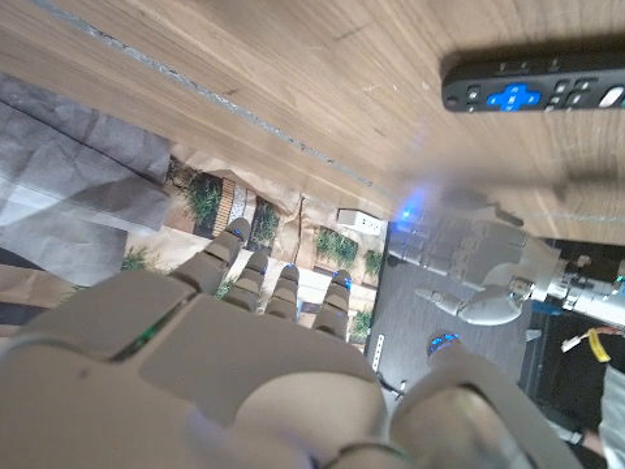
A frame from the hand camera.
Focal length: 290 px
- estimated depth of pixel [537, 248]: 37.2 cm
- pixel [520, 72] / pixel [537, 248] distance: 27.4 cm
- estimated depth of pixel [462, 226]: 41.5 cm
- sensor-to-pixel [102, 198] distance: 48.5 cm
